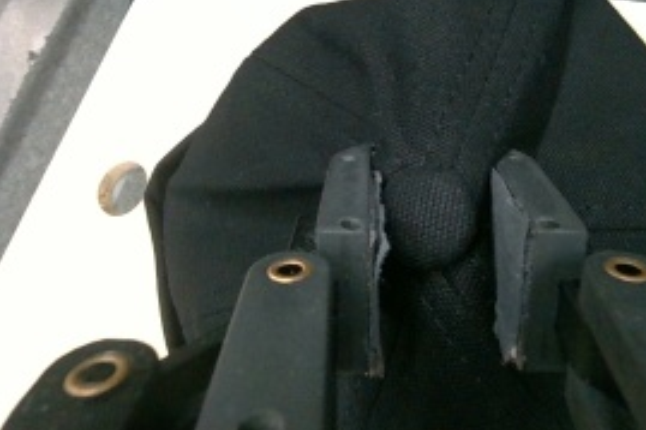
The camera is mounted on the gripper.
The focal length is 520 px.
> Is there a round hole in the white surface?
Yes, there is.
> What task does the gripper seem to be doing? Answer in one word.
Grasping
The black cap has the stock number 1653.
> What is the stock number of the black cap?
1653
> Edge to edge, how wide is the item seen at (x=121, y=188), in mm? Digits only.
47
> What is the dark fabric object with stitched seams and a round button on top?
It is a black cap.
